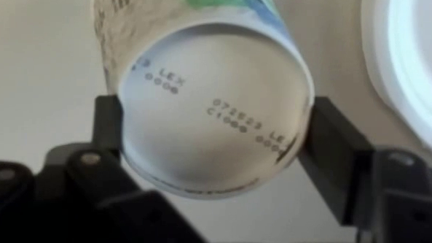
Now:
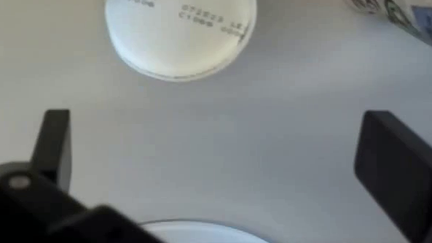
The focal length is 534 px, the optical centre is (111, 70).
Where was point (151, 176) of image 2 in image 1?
out of view
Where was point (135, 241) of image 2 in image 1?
on the gripper
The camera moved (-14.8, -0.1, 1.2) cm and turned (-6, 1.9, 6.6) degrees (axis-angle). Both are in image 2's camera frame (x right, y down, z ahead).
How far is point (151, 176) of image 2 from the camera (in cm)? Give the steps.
In image 1: out of view, so can't triangulate
Depth ≈ 39.2 cm
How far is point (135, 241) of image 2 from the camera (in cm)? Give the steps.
In image 1: it moves with the camera, so can't triangulate
Depth ≈ 8.9 cm
